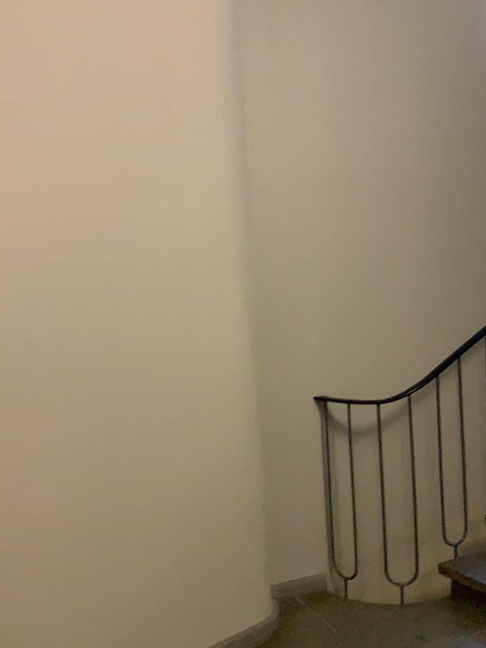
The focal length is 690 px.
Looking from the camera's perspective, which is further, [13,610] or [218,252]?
[218,252]

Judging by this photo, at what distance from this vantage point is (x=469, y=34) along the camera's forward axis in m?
3.55

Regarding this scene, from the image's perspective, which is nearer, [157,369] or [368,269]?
[157,369]

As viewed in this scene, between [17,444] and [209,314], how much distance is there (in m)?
0.93

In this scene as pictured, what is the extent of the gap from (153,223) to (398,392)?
1.44 metres

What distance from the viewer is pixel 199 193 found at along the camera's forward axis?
103 inches

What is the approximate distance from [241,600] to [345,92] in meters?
2.31

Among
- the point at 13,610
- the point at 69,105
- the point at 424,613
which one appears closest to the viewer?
the point at 13,610

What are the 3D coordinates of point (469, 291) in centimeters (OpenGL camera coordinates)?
(117, 17, -357)

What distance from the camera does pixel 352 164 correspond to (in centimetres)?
330

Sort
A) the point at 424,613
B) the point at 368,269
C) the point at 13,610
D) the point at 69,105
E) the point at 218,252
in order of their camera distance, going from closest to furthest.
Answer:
1. the point at 13,610
2. the point at 69,105
3. the point at 218,252
4. the point at 424,613
5. the point at 368,269

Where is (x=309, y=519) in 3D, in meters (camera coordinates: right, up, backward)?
(0.31, -0.91, -3.22)

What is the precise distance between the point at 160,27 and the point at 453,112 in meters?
1.72

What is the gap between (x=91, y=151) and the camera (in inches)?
88.0

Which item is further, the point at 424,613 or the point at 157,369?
the point at 424,613

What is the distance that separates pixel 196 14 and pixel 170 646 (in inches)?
90.9

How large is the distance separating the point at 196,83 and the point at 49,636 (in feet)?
6.35

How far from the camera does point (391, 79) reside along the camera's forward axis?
11.1ft

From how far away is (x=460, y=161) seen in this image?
354 cm

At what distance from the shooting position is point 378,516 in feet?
10.8

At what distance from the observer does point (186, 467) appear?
2.55 metres

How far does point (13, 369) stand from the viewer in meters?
1.96

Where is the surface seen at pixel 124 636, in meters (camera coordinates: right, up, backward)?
(-0.40, -1.05, -2.31)
